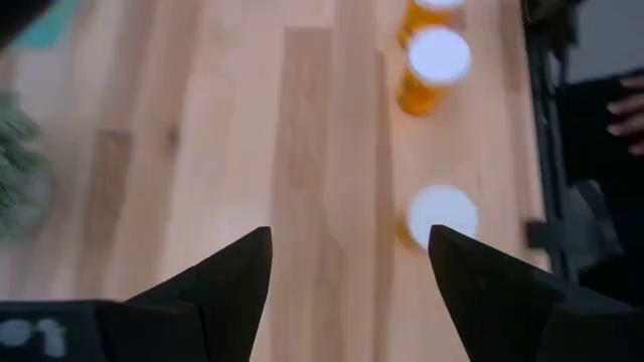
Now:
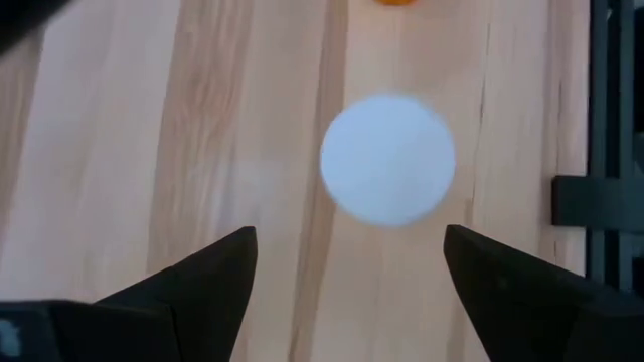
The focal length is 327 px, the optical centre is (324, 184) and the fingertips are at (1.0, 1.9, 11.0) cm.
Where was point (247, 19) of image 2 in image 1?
[324, 126]
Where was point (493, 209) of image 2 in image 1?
[492, 239]
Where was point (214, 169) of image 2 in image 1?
[311, 221]
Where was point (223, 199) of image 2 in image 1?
[319, 240]
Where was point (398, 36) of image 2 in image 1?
[423, 138]
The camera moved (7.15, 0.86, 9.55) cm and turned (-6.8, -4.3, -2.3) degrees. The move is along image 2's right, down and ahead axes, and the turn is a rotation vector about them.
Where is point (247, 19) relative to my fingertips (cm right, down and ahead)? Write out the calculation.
Match in image 1: (324, 126)
Lens distortion: small
With the camera's turn undone = (324, 126) rotated by (6.8, 4.3, 2.3) degrees = (352, 85)
Parallax in x = 352 − 247 = 105 px
Pixels from centre = 352 − 324 = 28 px
Depth = (focal length × move right − pixels from centre × move ahead) ÷ parallax = (327 × 7.15 − 28 × 9.55) ÷ 105 = (2338.05 − 267.4) ÷ 105 = 2070.65 ÷ 105 = 19.7 cm
Right of the camera = (x − centre x) × depth ÷ focal length = (247 − 324) × 19.7 ÷ 327 = -4.6 cm
Down from the camera = (y − centre y) × depth ÷ focal length = (19 − 184) × 19.7 ÷ 327 = -9.9 cm
Offset = (right, down, depth) − fingertips = (-4.6, -9.9, 19.7) − (1.0, 1.9, 11.0) = (-5.6, -11.8, 8.7) cm
Would the fingertips close on that exact spot? no
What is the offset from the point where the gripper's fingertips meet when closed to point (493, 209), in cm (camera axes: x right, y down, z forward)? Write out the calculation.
Match in image 1: (492, 239)
Lens distortion: small
With the camera's turn undone = (492, 239) rotated by (6.8, 4.3, 2.3) degrees = (520, 209)
Parallax in x = 520 − 493 = 27 px
Pixels from centre = 520 − 324 = 196 px
Depth = (focal length × move right − pixels from centre × move ahead) ÷ parallax = (327 × 7.15 − 196 × 9.55) ÷ 27 = (2338.05 − 1871.8) ÷ 27 = 466.25 ÷ 27 = 17.3 cm
Right of the camera = (x − centre x) × depth ÷ focal length = (493 − 324) × 17.3 ÷ 327 = 8.9 cm
Down from the camera = (y − centre y) × depth ÷ focal length = (209 − 184) × 17.3 ÷ 327 = 1.3 cm
Offset = (right, down, depth) − fingertips = (8.9, 1.3, 17.3) − (1.0, 1.9, 11.0) = (7.9, -0.6, 6.3) cm
Would the fingertips close on that exact spot? no
